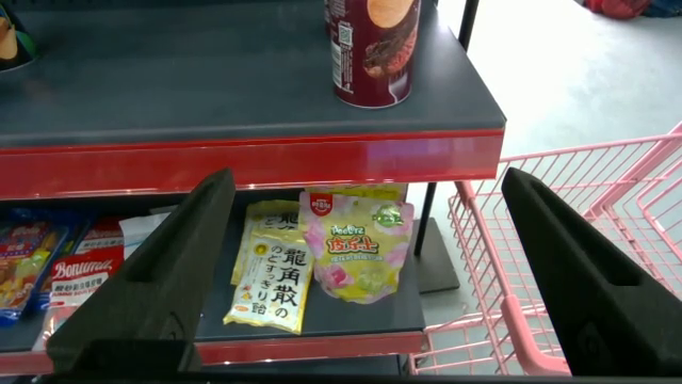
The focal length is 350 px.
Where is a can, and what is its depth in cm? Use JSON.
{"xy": [375, 25], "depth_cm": 23.7}
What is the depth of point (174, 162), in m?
0.261
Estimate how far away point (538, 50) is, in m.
2.218
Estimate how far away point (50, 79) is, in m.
0.328
